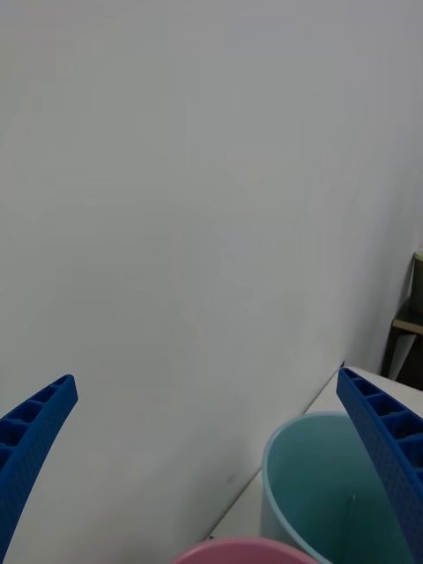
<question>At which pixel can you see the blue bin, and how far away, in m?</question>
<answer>(x=339, y=494), 0.38 m</answer>
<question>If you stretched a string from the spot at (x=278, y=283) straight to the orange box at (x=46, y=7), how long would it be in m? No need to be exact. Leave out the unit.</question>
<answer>no orange box visible</answer>
